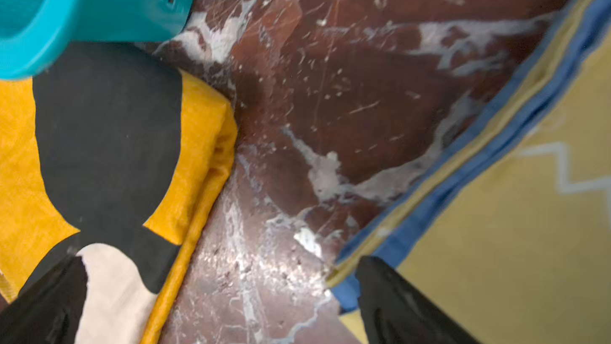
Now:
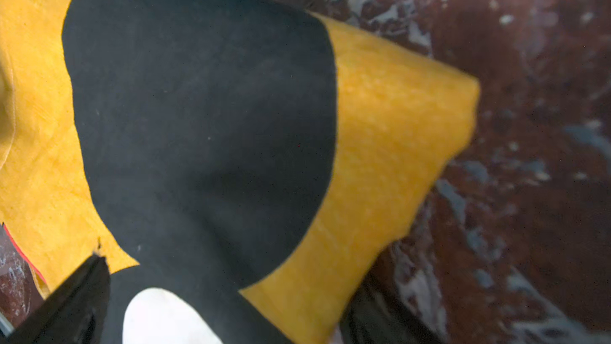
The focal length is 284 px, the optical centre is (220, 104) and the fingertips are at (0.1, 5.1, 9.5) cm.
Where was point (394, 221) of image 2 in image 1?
[201, 164]
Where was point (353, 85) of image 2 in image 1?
[186, 105]
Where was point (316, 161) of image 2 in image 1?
[174, 142]
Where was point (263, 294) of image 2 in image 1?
[154, 220]
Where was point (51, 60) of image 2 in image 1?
[20, 89]
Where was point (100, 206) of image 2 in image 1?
[52, 195]
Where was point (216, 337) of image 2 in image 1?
[129, 259]
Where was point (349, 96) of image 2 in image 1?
[185, 110]
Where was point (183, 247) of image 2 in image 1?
[111, 210]
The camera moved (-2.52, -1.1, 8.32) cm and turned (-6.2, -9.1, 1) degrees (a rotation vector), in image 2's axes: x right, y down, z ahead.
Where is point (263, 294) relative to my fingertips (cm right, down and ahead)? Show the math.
Same point in image 1: (154, 220)
Lens distortion: small
Corrected for the turn = (154, 220) rotated by (6.2, 9.1, -1) degrees = (203, 184)
Parallax in y = 184 − 294 = -110 px
Pixels from centre = 184 − 104 = 80 px
Depth = (focal length × move down − pixels from centre × move ahead) / parallax = (284 × (-1.1) − 80 × 8.32) / (-110) = (-312.4 − 665.6) / (-110) = -978 / (-110) = 8.9 cm
Right of the camera ≈ 1.3 cm
Down from the camera ≈ 5.5 cm
Offset = (right, down, depth) − fingertips = (1.3, 5.5, 8.9) − (0.1, 5.1, 9.5) = (1.2, 0.4, -0.6) cm
Between the fingers? yes
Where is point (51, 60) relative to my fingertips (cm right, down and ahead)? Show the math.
Same point in image 1: (20, 89)
Lens distortion: small
Corrected for the turn = (20, 89) rotated by (6.2, 9.1, -1) degrees = (79, 63)
Parallax in x = 79 − 51 = 28 px
Pixels from centre = 79 − 220 = -141 px
Depth = (focal length × move right − pixels from centre × move ahead) / parallax = (284 × (-2.52) − (-141) × 8.32) / 28 = (-715.68 − (-1173.12)) / 28 = 457.44 / 28 = 16.3 cm
Right of the camera ≈ -9.7 cm
Down from the camera ≈ -2.3 cm
Offset = (right, down, depth) − fingertips = (-9.7, -2.3, 16.3) − (0.1, 5.1, 9.5) = (-9.8, -7.4, 6.8) cm
Between the fingers? no
